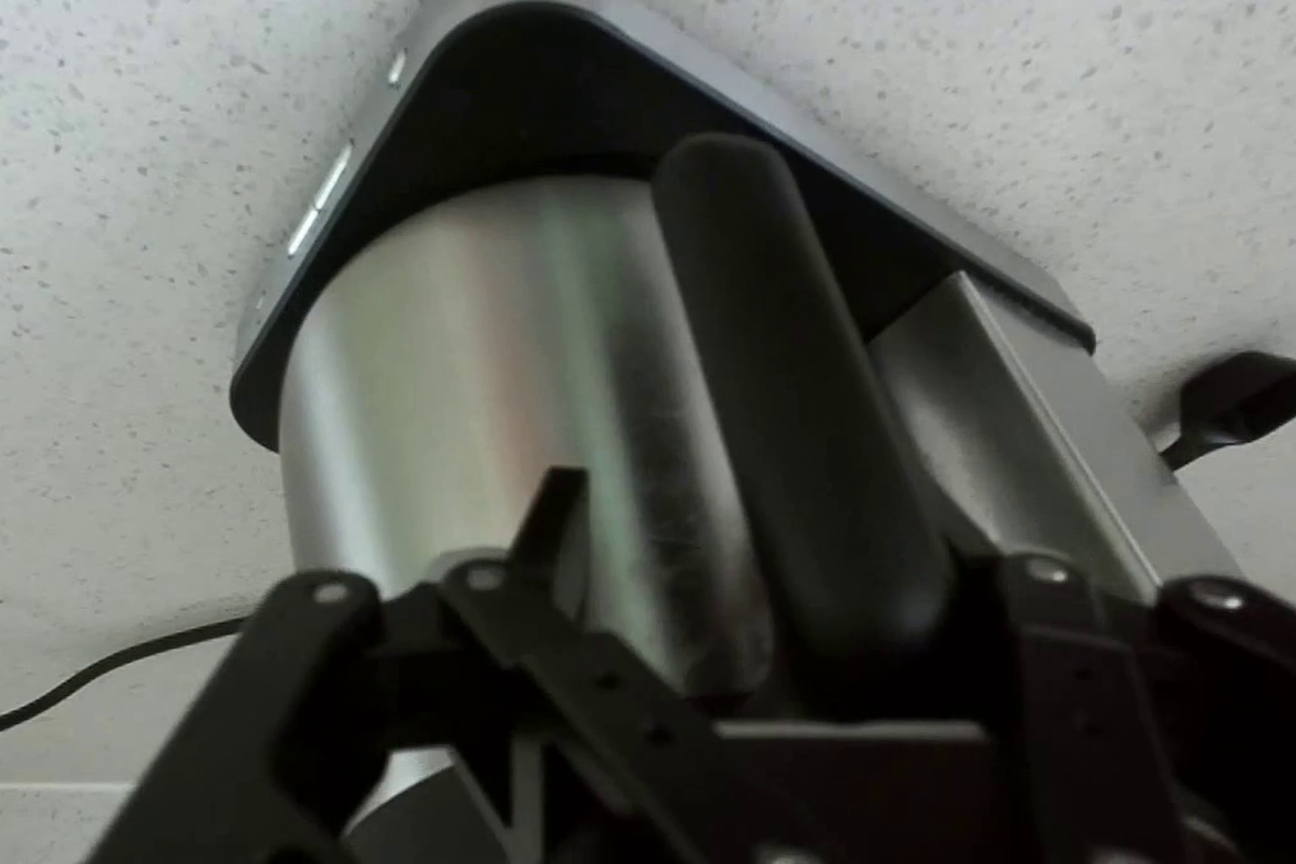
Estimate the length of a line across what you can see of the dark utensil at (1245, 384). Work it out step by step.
Physical size ≈ 3.7 cm
Opposite edges: (1234, 354), (1264, 436)
Apparent size = √((1264 - 1234)² + (436 - 354)²) = 87 px
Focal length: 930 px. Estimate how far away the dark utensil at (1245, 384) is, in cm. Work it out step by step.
Distance = focal length · physical size / apparent size = 930 · 3.7 / 87 = 39.6 cm
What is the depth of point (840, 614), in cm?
12.9
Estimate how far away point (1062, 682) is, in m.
0.094
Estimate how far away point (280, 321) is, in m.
0.261
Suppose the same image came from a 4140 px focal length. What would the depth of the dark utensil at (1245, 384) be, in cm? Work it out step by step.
Distance = focal length · physical size / apparent size = 4140 · 3.7 / 87 = 176.1 cm
